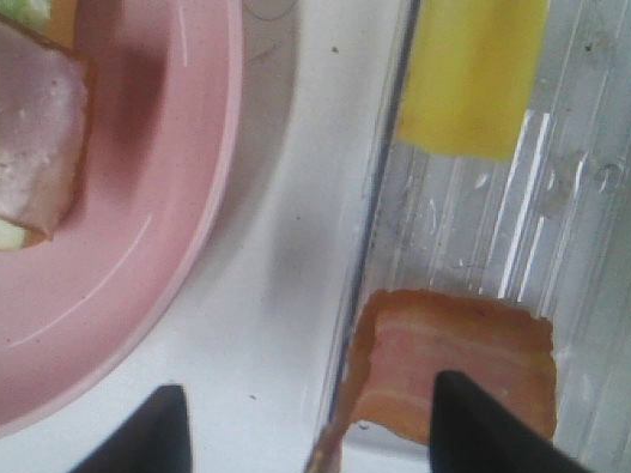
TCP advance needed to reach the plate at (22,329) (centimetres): 6
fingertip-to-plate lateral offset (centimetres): 8 left
